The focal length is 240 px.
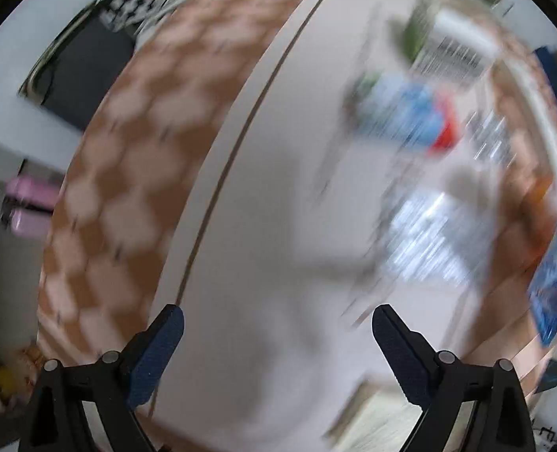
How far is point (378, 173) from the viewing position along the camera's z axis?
20.4cm

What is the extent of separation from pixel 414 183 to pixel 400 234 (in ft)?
0.168

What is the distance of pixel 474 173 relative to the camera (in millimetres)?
193

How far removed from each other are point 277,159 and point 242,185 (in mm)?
40

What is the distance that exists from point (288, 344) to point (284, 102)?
0.233 meters

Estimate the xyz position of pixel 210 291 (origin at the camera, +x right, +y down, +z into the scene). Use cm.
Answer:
(-6.0, 5.7, 20.1)

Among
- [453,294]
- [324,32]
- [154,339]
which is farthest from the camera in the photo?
[324,32]

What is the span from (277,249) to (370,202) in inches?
3.62

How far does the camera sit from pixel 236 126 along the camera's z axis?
0.225 m

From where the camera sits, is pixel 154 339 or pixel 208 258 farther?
pixel 208 258

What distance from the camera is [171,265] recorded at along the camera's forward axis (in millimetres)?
211

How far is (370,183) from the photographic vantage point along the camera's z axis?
0.667 ft

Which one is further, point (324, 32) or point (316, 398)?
point (324, 32)

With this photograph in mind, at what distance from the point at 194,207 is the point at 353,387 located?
230 millimetres

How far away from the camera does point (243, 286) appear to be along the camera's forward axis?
0.655 ft

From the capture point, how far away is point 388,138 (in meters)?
0.206

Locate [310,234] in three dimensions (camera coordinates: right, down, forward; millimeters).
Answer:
(27, 7, 203)

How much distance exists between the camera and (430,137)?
0.200m

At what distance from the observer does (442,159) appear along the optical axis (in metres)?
0.198

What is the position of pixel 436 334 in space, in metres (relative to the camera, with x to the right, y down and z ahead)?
(0.151, 0.102, 0.176)

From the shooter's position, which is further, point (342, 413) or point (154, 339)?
point (342, 413)

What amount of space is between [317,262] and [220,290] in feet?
0.286

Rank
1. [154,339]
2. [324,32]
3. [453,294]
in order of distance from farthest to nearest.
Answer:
[324,32]
[453,294]
[154,339]
